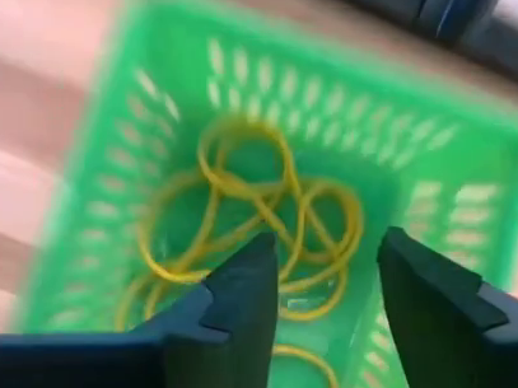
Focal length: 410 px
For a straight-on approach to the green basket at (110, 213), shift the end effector 2.4 inches left and 0.3 inches up.
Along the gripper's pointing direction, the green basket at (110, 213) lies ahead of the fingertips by 0.2 inches.
